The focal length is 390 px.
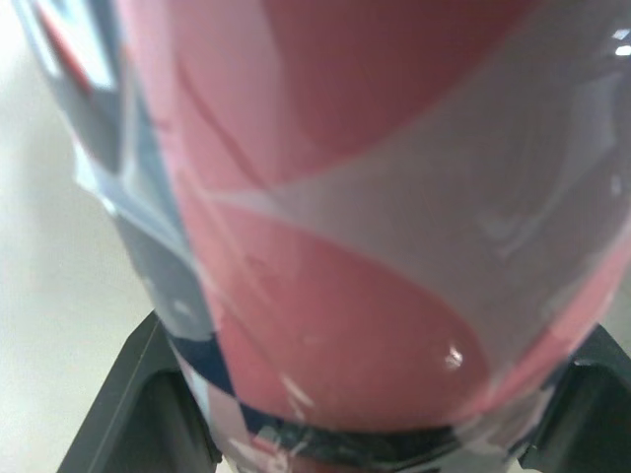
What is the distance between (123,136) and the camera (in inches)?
2.64

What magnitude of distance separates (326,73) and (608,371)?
62mm

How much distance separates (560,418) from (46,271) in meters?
0.154

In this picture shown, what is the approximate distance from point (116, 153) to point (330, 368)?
6.1cm

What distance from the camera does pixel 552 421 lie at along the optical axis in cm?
6.9

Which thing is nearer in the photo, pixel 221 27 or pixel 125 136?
pixel 221 27

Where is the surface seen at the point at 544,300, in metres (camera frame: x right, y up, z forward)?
(0.041, -0.011, 0.069)

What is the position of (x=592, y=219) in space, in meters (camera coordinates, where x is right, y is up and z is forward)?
(0.053, 0.003, 0.074)

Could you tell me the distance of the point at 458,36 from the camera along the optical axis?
1.55 inches

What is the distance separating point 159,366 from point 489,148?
2.40 inches

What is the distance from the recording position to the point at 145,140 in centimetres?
5.9

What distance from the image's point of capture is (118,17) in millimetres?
76

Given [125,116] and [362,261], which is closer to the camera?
[362,261]

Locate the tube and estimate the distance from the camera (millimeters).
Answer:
[376, 218], 44 millimeters

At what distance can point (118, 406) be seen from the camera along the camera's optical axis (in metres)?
0.059

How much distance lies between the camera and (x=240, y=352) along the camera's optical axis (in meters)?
0.060

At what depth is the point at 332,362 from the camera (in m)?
0.053
